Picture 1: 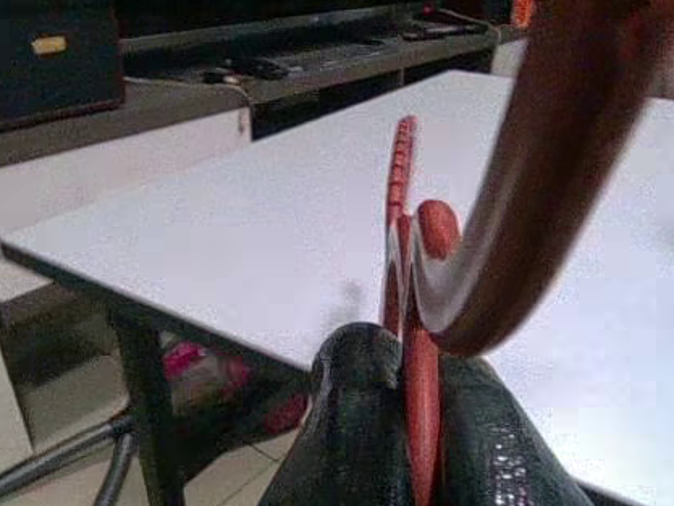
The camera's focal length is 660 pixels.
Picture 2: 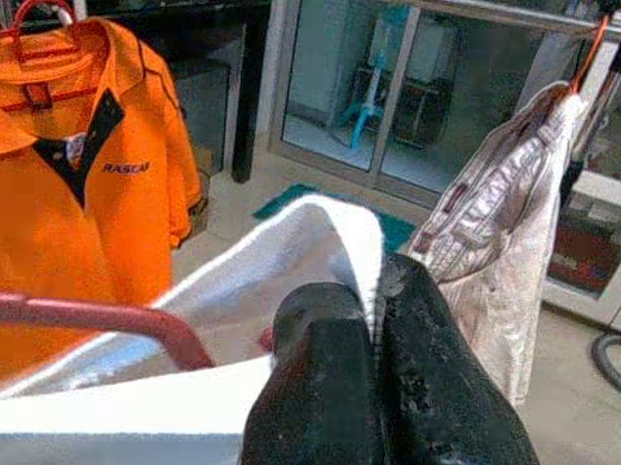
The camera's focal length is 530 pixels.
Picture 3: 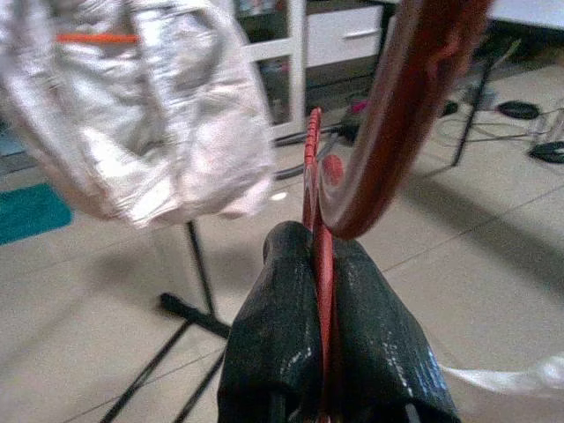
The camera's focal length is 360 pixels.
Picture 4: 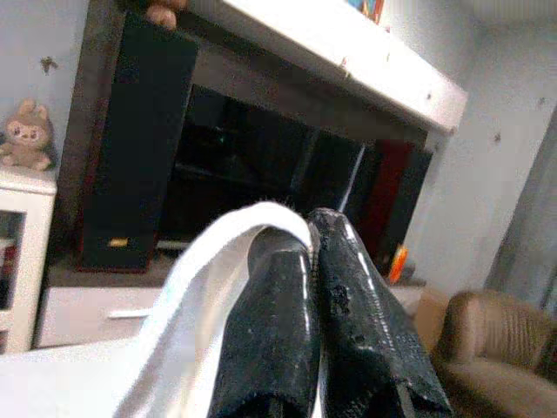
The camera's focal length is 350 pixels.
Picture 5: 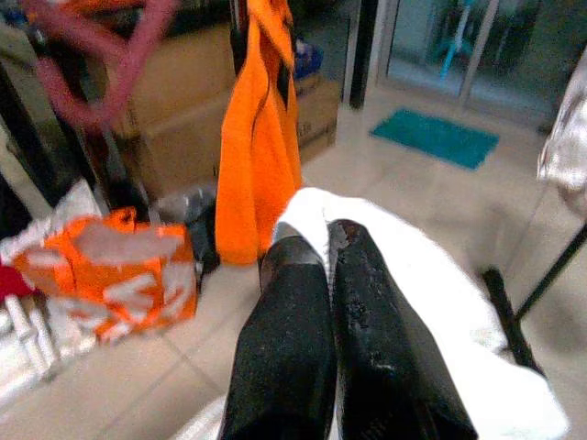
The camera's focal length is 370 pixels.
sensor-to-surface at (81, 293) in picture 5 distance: 32 inches.
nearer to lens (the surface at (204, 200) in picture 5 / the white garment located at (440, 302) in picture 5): The white garment located at (440, 302) in picture 5.
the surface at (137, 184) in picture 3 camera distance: 20 inches.
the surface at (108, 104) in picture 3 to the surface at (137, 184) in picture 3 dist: 4 inches.
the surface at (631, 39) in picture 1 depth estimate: 2 inches.
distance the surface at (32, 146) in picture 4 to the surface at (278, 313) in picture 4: 51 inches.
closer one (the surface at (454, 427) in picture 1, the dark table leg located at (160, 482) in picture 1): The surface at (454, 427) in picture 1.
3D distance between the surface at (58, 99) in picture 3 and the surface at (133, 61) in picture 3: 5 inches.
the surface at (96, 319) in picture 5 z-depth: 36 inches.
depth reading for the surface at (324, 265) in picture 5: 3 inches.
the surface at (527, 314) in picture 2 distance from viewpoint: 23 inches.
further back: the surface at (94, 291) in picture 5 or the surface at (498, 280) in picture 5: The surface at (498, 280) in picture 5.
